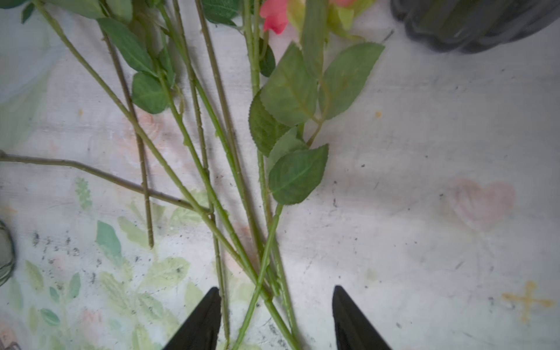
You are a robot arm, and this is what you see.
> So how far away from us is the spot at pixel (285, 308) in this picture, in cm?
roughly 17.2 cm
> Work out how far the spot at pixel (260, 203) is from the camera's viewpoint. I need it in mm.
roughly 176 mm
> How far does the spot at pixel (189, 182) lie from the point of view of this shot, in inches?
roughly 7.6 in
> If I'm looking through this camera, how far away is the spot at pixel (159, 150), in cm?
roughly 20.0 cm
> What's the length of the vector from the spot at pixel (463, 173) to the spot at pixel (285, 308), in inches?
roughly 6.6 in
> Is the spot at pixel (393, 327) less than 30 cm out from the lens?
yep
